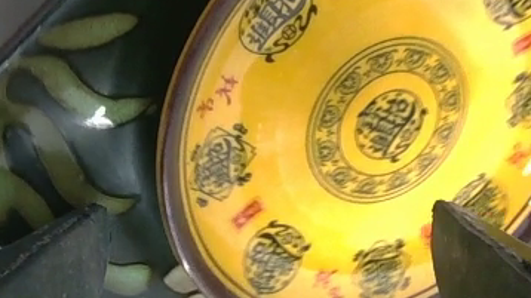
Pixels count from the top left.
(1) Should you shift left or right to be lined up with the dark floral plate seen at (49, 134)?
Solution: left
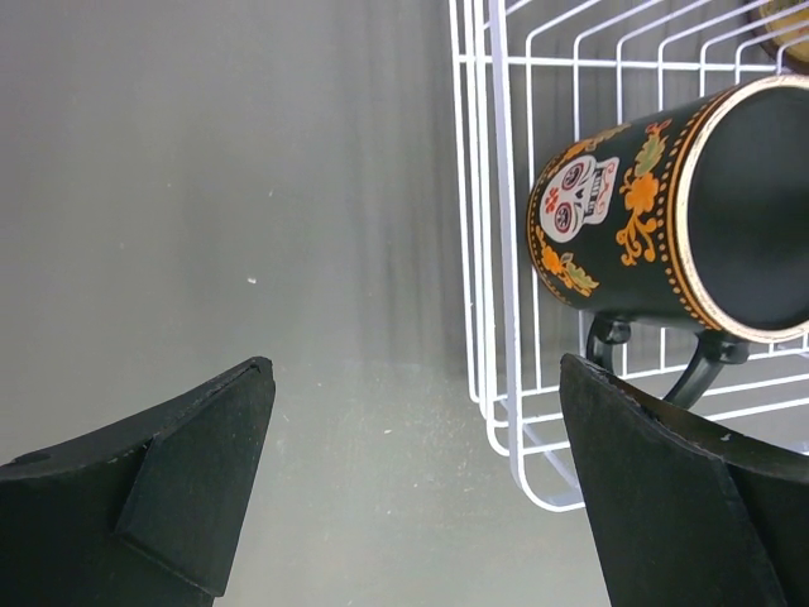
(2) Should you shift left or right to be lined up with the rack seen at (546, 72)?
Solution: right
